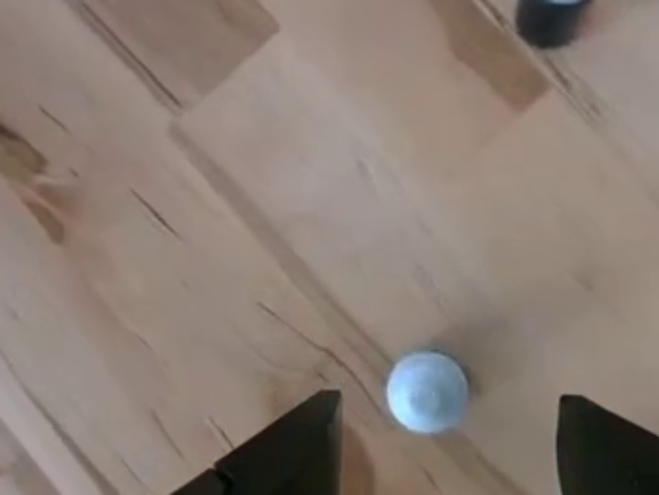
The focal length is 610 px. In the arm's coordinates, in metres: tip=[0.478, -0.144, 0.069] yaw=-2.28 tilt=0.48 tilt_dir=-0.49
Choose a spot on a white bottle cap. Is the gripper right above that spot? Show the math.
White bottle cap: at (429, 390)
Going straight down, the gripper lands at: (464, 420)
Offset right in the picture ≈ -0.007 m
Offset up in the picture ≈ 0.006 m
Picture right, in the arm's axes = (cos(yaw), sin(yaw)) = (cos(-2.28), sin(-2.28)) = (-0.651, -0.759)
Picture up, in the arm's axes = (-sin(yaw), cos(yaw)) = (0.759, -0.651)
Move = offset right × picture right + offset up × picture up = -0.007 × (-0.651, -0.759) + 0.006 × (0.759, -0.651) = (0.009, 0.001) m
New position = tip + move = (0.478, -0.144) + (0.009, 0.001) = (0.487, -0.143) m
Length of the move = √(0.009² + 0.001²) = 0.009 m
Lined up (within 0.02 m)? 0.009 < 0.02, so yes
